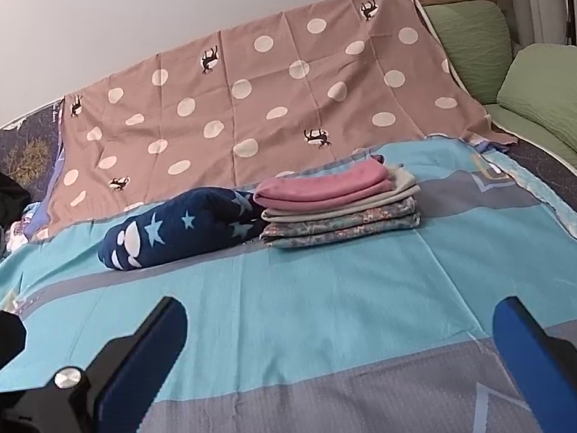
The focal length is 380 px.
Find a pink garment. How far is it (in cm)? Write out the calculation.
Location: (367, 179)
Opposite edges: (258, 203), (388, 175)
Apparent size = sqrt((388 - 258)**2 + (203 - 175)**2) = 133 px
True size ~ 19.1 cm
Distance from the camera = focal length * true size / apparent size = 380 * 19.1 / 133 = 54.6 cm
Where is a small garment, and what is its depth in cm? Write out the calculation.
Location: (405, 223)
Opposite edges: (272, 247), (420, 219)
Apparent size = sqrt((420 - 272)**2 + (247 - 219)**2) = 151 px
True size ~ 21.0 cm
Distance from the camera = focal length * true size / apparent size = 380 * 21.0 / 151 = 52.8 cm
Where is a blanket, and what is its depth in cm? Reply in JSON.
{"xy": [285, 92], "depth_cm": 119.9}
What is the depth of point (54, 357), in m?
0.368
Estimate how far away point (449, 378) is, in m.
0.287
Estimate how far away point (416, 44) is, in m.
1.238
